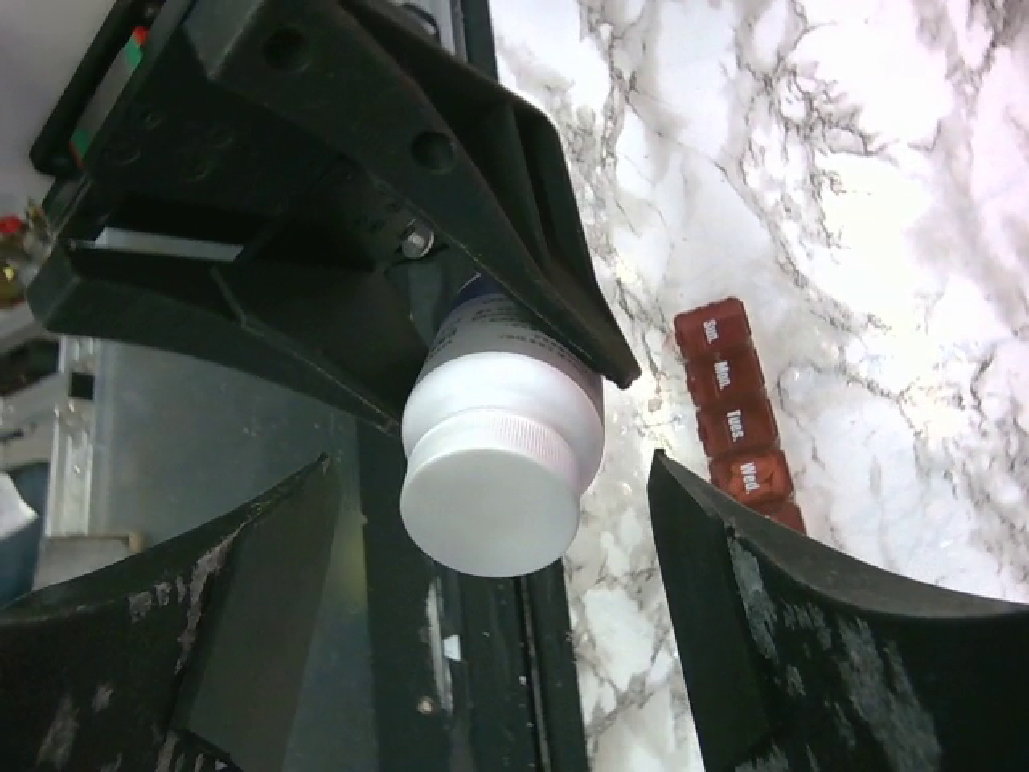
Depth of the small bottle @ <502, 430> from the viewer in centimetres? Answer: 13.0 centimeters
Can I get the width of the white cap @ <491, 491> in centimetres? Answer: 3.7 centimeters
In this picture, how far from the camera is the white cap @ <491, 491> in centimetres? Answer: 13.1 centimeters
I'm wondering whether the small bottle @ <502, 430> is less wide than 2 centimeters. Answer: No
